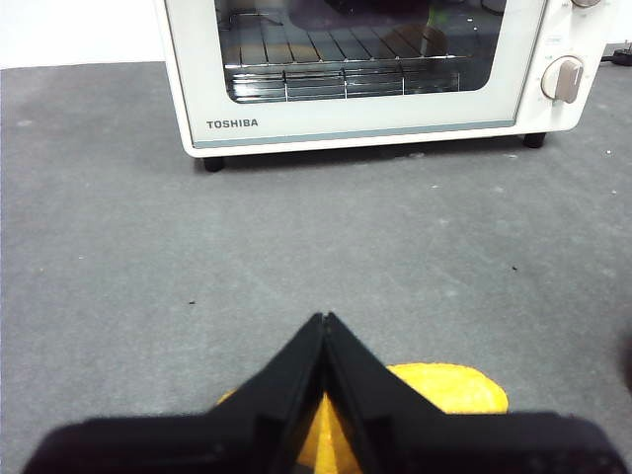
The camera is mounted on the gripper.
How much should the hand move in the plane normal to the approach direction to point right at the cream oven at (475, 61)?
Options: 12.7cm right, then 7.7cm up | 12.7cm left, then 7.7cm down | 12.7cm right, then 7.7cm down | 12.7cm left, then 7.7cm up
12.7cm right, then 7.7cm up
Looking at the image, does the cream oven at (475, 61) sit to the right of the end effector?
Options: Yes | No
Yes
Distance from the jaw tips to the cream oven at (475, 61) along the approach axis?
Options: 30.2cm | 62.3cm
30.2cm
